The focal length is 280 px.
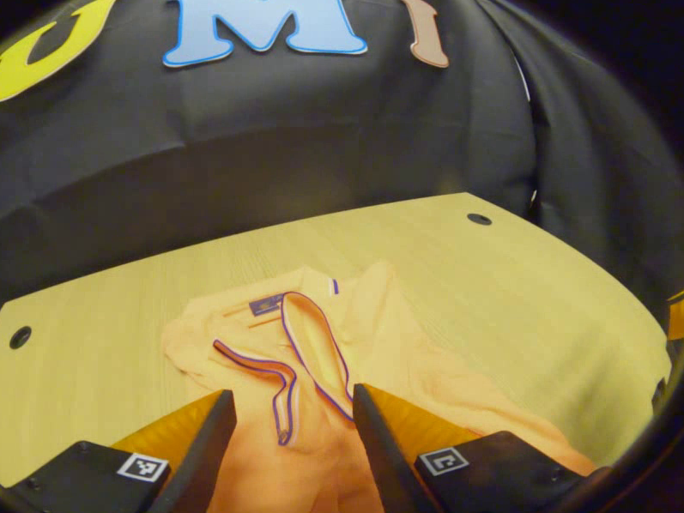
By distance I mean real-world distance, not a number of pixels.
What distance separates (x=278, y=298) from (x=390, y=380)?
6.74 inches

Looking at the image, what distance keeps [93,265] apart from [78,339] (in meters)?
0.233

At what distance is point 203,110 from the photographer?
36.9 centimetres

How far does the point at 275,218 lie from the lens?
52.9cm

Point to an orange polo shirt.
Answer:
(428, 375)

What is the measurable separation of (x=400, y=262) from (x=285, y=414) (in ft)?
0.962

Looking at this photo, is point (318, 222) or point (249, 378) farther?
point (318, 222)

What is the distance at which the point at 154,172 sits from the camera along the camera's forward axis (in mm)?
375

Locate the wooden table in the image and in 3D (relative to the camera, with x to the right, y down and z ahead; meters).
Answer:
(84, 375), at (-0.280, 0.149, 0.175)

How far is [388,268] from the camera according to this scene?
0.345 metres

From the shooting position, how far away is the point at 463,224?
1.753 feet

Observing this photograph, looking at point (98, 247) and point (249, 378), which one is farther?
point (98, 247)

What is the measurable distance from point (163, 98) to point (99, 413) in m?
0.532

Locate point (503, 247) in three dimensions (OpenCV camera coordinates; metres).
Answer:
(0.303, -0.025, 0.450)

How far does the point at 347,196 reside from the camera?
581 mm

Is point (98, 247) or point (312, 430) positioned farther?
point (98, 247)

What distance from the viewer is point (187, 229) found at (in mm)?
453

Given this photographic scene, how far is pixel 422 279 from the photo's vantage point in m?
0.364

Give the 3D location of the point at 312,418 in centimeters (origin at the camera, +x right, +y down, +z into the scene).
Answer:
(-1.6, 13.3, 16.7)
